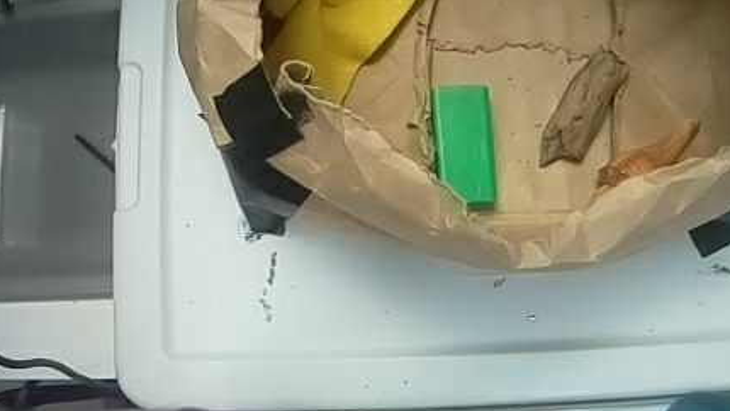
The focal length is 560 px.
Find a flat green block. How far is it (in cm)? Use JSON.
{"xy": [464, 145], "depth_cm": 27.7}
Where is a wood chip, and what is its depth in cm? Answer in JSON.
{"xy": [583, 109], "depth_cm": 27.7}
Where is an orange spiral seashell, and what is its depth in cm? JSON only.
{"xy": [652, 152], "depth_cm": 28.4}
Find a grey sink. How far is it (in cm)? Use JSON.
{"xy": [14, 157], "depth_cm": 36.7}
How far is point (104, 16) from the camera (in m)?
0.325
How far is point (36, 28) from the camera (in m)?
0.329
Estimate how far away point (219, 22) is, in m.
0.181
